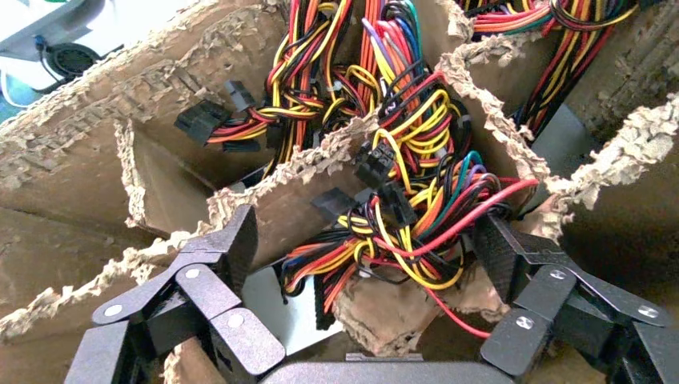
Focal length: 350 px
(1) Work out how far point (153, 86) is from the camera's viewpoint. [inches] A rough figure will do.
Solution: ~8 inches
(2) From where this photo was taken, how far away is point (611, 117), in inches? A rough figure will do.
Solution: ~8 inches
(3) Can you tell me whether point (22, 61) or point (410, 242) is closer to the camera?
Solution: point (410, 242)
